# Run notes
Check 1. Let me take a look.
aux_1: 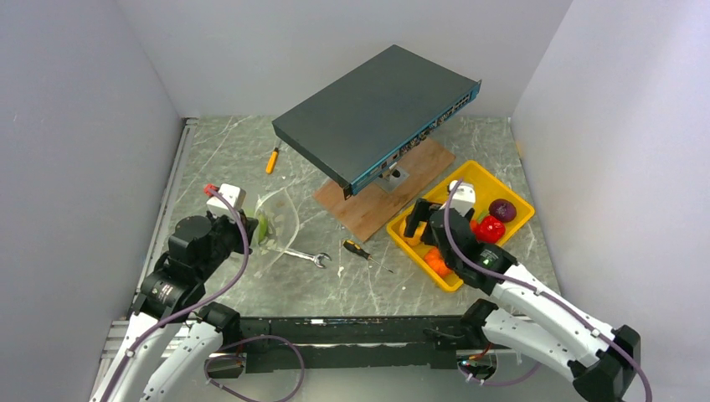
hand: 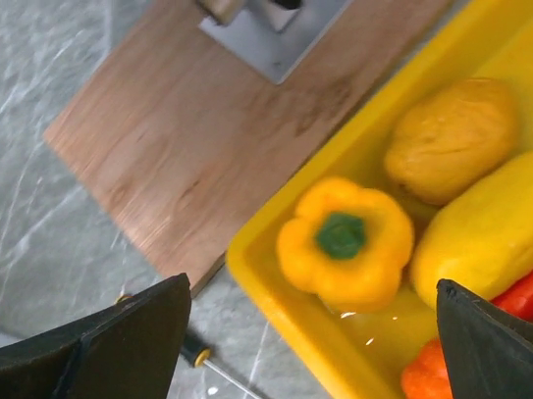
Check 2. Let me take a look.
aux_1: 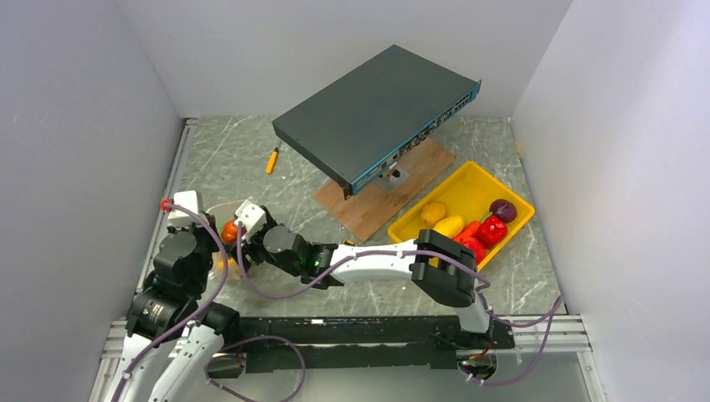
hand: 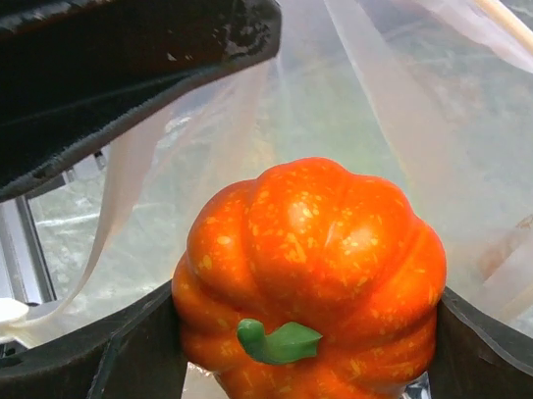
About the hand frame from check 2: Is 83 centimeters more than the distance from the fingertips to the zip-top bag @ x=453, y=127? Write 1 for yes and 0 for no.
1
